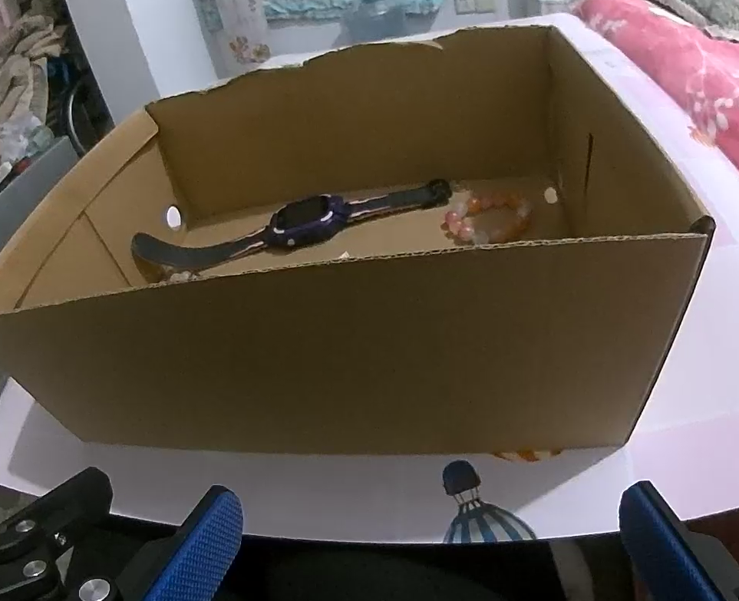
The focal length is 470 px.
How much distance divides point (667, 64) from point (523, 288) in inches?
19.16

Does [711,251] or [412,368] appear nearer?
[412,368]

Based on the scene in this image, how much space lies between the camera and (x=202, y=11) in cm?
173.4

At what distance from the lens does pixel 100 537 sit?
0.698 ft

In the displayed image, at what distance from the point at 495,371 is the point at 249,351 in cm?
7.8

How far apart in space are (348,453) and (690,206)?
16.1cm

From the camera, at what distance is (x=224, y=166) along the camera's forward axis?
350 millimetres

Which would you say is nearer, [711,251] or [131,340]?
[131,340]

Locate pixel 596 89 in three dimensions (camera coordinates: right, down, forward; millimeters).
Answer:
(92, -94, 171)

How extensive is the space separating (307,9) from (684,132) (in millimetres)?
1944

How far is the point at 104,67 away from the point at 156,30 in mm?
242

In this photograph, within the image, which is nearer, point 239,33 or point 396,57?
point 396,57

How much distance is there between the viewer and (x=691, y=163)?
27.4 centimetres

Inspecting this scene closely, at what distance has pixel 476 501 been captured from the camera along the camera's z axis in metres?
0.169

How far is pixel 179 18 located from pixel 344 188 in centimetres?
187.5

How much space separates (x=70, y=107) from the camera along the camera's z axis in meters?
1.627

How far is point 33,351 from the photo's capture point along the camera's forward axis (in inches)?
6.81

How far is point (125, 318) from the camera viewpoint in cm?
14.5

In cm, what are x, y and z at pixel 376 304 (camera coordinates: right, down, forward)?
(0.2, 0.1, 12.6)

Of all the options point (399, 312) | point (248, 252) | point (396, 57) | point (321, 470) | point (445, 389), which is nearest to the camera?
point (399, 312)

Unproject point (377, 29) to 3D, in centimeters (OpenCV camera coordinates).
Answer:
(-0.5, -114.9, 176.2)

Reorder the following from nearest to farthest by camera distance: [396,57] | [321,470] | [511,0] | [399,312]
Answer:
[399,312]
[321,470]
[396,57]
[511,0]

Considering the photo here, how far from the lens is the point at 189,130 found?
33.1 cm
